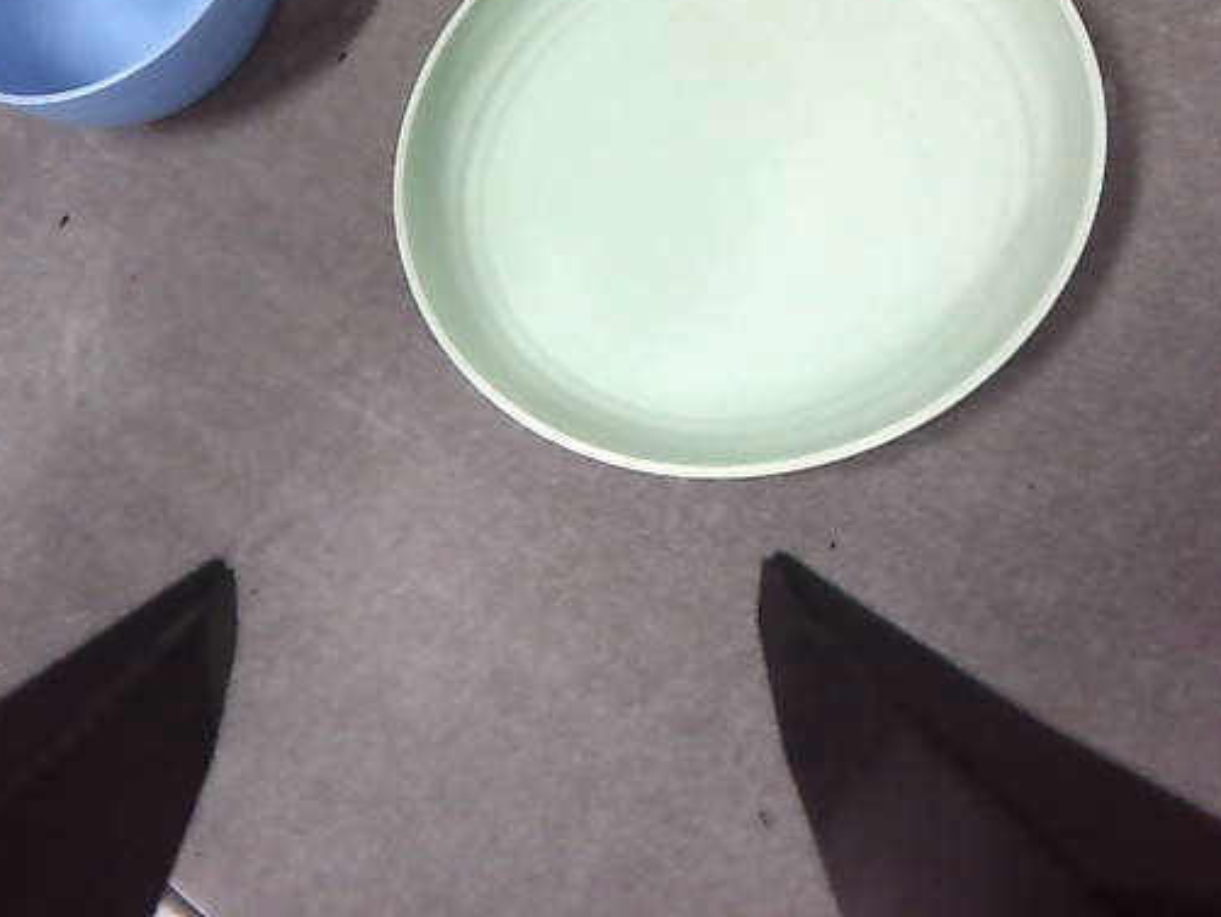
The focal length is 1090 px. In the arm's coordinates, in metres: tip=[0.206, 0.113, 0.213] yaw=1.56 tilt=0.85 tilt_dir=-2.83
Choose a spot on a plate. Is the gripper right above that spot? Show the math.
Plate: pixel (755, 152)
Spot straight below the gripper: (739, 728)
Offset right in the picture: about 0.020 m
Offset up in the picture: about 0.167 m
Picture right, in the arm's axes = (cos(yaw), sin(yaw)) = (cos(1.56), sin(1.56)) = (0.011, 1.000)
Picture up, in the arm's axes = (-sin(yaw), cos(yaw)) = (-1.000, 0.011)
Move = offset right * picture right + offset up * picture up = 0.020 * (0.011, 1.000) + 0.167 * (-1.000, 0.011) = (-0.167, 0.022) m
Goal = tip + move = (0.206, 0.113) + (-0.167, 0.022) = (0.039, 0.135) m
Distance to move = sqrt((-0.167)^2 + 0.022^2) = 0.168 m
Lined up (within 0.02 m)? 0.168 >= 0.02, so no
